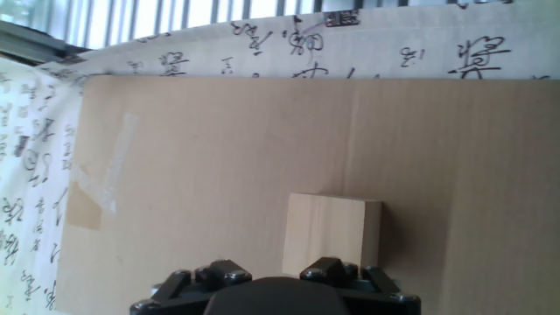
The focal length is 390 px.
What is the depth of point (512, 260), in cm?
28.6
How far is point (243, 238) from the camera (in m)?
0.376
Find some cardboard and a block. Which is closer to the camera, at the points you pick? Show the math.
Cardboard: at (438, 147), depth: about 31.4 cm
Block: at (333, 223), depth: about 28.2 cm
Compare the depths: 28.2 < 31.4
Closer to the camera: block
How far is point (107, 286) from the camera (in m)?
0.442
